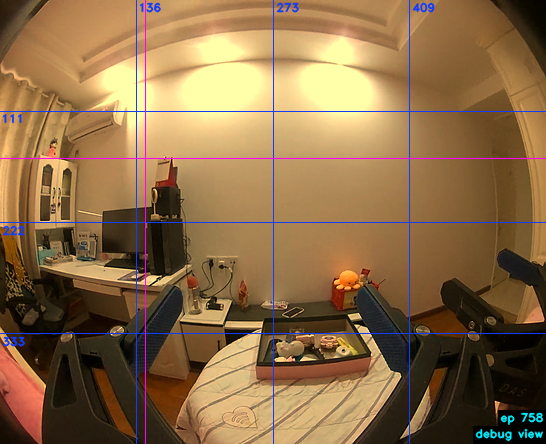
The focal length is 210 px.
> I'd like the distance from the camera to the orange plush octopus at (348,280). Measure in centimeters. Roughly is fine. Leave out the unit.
136
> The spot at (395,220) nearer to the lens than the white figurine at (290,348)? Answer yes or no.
no
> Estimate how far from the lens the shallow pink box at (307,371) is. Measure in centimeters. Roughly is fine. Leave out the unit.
39
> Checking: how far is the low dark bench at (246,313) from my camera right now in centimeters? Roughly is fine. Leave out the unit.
139
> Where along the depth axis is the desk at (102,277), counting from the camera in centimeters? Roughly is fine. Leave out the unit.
103
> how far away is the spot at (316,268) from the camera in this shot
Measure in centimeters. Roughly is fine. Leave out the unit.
155
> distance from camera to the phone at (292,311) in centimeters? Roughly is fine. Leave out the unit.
139
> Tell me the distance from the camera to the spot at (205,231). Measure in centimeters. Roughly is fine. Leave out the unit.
153
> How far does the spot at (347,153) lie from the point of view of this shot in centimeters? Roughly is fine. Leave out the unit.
153
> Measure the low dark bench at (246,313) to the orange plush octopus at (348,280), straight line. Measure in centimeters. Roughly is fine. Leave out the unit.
75
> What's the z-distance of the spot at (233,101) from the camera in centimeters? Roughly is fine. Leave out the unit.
150
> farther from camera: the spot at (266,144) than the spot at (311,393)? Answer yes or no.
yes
